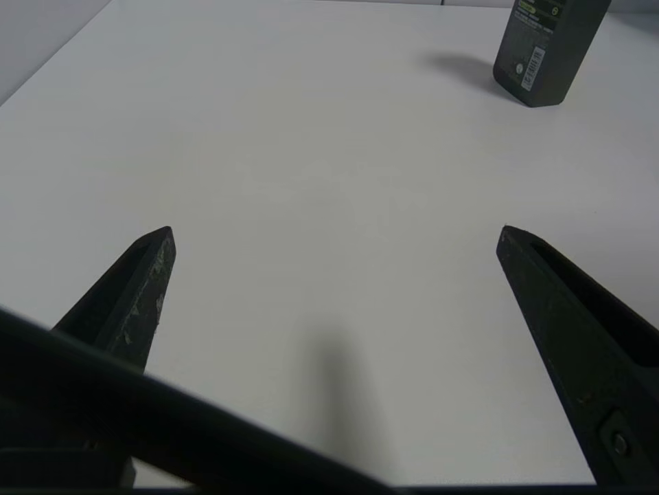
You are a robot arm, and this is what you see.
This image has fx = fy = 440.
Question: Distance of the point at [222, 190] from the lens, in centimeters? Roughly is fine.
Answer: 32 cm.

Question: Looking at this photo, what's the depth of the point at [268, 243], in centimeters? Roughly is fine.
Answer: 29 cm.

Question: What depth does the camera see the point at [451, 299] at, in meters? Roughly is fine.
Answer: 0.27 m.

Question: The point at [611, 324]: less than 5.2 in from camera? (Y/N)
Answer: Y.

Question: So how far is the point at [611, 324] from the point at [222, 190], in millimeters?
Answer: 266 mm.

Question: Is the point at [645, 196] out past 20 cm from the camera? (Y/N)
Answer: Y.

